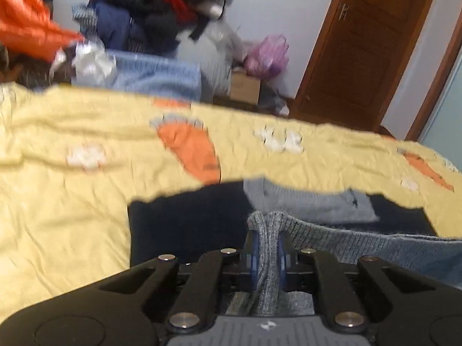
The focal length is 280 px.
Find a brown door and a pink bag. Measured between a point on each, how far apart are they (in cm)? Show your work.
Brown door: at (375, 21), depth: about 201.7 cm
Pink bag: at (267, 55), depth: about 184.7 cm
Offset across the image: about 102.4 cm
Depth offset = 201.7 - 184.7 = 17.0 cm
Total distance = sqrt(offset across the image^2 + depth offset^2) = sqrt(102.4^2 + 17.0^2) = 103.8 cm
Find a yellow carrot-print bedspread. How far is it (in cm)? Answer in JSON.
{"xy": [64, 183], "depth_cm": 27.3}
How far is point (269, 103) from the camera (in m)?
2.097
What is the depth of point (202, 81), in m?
0.742
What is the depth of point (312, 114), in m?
2.452
